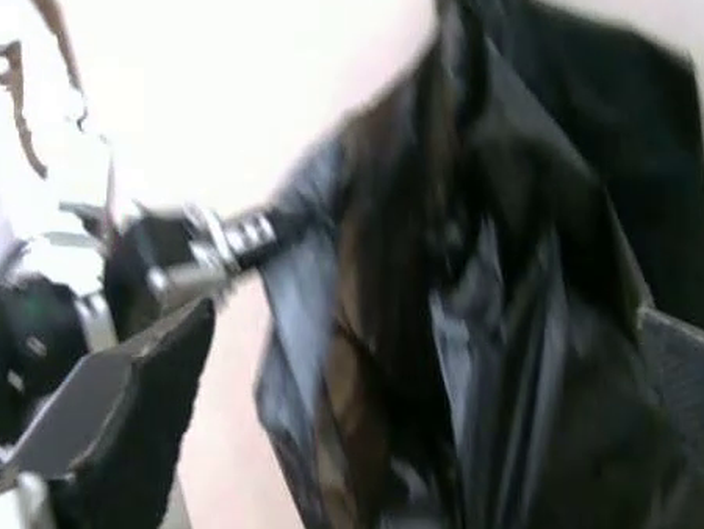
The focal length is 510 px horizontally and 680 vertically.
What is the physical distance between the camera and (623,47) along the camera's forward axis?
1.207 ft

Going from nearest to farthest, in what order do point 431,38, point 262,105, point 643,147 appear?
point 643,147
point 431,38
point 262,105

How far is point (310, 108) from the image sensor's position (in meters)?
0.546

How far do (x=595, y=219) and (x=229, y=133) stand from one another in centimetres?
41.2

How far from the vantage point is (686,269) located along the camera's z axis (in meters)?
0.367

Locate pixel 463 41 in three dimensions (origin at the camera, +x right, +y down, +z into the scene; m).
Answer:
(0.085, -0.127, 0.393)

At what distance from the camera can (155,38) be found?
2.105ft

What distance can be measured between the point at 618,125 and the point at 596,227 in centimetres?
5.8

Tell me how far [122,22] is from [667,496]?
709mm

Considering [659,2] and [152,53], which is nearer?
[659,2]

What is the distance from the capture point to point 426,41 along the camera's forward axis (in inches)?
18.45

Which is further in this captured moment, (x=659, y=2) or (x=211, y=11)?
(x=211, y=11)

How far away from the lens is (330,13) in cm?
51.4

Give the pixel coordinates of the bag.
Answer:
[495, 371]

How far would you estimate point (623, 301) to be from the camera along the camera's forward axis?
1.208 ft

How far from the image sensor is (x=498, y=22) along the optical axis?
1.303 ft

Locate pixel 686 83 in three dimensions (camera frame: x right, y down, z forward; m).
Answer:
(0.236, -0.095, 0.357)

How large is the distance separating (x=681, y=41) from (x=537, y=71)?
10.3 centimetres
